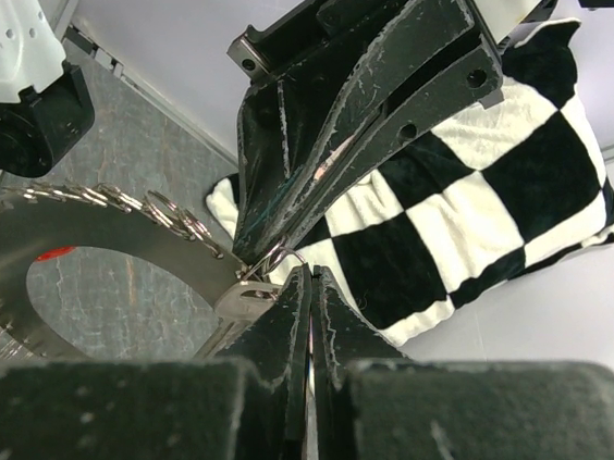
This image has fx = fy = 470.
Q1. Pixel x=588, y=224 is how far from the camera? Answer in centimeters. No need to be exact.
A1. 75

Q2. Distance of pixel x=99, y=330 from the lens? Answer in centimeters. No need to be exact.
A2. 49

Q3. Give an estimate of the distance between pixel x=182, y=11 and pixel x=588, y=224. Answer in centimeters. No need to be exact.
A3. 70

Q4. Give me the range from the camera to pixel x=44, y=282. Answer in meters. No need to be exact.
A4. 0.45

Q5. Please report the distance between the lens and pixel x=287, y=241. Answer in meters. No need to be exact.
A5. 0.17

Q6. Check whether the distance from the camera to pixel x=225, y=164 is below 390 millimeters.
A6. no

